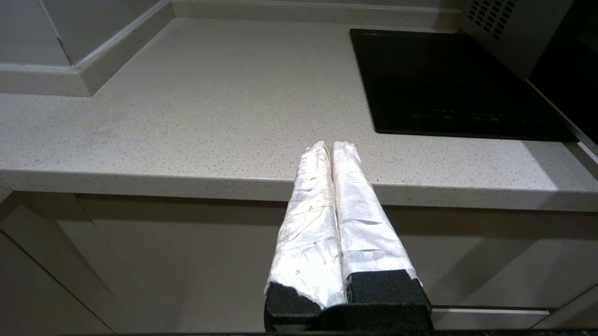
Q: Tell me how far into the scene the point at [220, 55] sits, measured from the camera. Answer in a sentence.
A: The point at [220, 55] lies at roughly 63.3 centimeters from the camera.
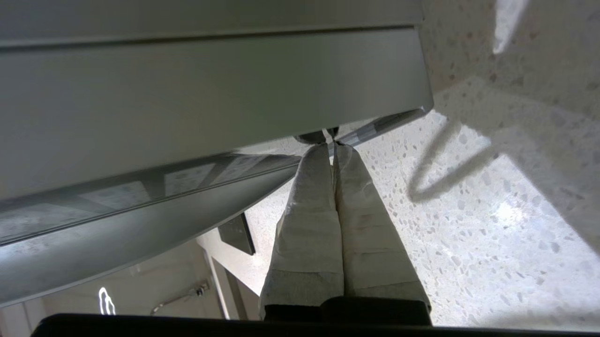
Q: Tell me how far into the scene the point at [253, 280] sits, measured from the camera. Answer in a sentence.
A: The point at [253, 280] lies at roughly 58.9 centimeters from the camera.
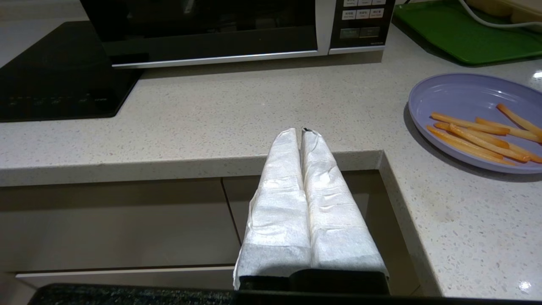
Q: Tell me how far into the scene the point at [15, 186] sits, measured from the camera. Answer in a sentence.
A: The point at [15, 186] lies at roughly 38.5 centimeters from the camera.
